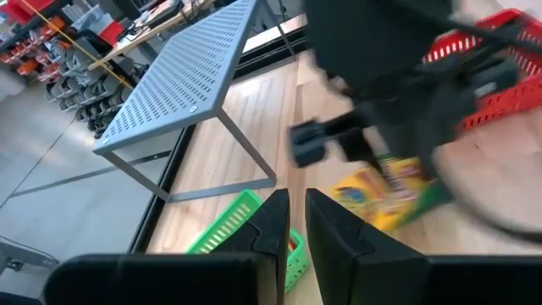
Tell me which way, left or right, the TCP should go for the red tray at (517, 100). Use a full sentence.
The lateral correction needed for the red tray at (517, 100) is to the right.
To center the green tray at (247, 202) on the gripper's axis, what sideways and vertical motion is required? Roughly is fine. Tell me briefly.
The gripper should go 4cm left and 11cm down.
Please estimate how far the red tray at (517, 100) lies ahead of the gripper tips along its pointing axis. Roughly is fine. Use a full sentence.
Along the tool axis, the red tray at (517, 100) sits beyond the tool tip by 18cm.
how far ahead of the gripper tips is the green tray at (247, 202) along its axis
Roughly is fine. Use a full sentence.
Ignoring sideways offset, the green tray at (247, 202) is ahead of the fingertips along the tool axis by 20cm.
